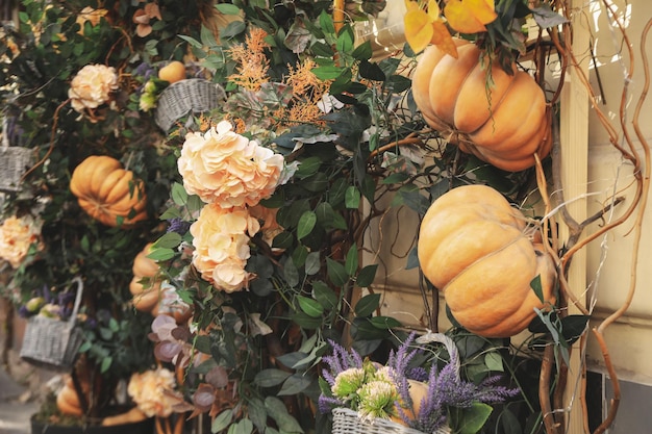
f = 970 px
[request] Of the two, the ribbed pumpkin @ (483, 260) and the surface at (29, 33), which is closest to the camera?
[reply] The ribbed pumpkin @ (483, 260).
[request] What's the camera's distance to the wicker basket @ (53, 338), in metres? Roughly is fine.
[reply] 2.8 m or so.
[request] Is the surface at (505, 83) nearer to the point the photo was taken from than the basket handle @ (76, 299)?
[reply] yes
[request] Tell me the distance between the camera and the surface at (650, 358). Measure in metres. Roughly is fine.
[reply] Roughly 1.8 m from the viewpoint.
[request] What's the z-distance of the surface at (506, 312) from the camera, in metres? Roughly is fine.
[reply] Approximately 1.7 m.
